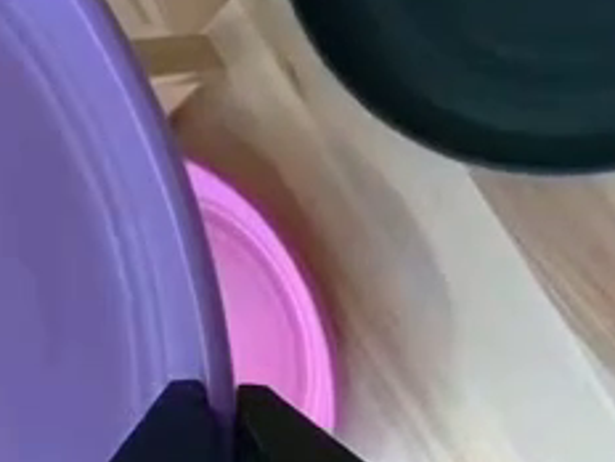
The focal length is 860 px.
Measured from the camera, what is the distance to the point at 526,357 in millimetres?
327

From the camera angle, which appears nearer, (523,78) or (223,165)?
(523,78)

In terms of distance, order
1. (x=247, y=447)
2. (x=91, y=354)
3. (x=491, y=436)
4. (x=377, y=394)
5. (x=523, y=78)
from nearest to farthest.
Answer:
(x=247, y=447) → (x=91, y=354) → (x=523, y=78) → (x=491, y=436) → (x=377, y=394)

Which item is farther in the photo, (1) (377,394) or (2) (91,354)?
(1) (377,394)

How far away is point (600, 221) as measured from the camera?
0.993ft

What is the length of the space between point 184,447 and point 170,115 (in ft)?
1.087

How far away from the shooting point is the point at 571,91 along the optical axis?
286mm

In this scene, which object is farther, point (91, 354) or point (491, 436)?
point (491, 436)

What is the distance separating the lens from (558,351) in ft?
1.048

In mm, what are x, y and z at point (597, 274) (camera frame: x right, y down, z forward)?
(94, 15, 307)

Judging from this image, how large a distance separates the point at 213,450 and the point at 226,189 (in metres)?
0.278

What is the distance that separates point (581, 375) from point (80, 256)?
240 millimetres

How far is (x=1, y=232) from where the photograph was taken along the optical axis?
0.395 feet

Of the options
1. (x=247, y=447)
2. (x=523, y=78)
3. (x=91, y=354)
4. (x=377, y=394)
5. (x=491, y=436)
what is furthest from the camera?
(x=377, y=394)

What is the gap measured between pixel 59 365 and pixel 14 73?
0.139ft

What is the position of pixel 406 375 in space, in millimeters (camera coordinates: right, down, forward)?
(38, 59, 357)

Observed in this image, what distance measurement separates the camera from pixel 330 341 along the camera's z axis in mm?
346

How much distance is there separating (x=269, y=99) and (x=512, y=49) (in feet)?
0.356

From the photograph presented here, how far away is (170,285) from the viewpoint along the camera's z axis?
10.5cm

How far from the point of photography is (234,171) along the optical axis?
0.387m

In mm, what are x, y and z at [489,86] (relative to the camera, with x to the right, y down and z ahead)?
(58, -47, 300)

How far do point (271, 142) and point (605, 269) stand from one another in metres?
0.141

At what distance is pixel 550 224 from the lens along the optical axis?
31.3 centimetres
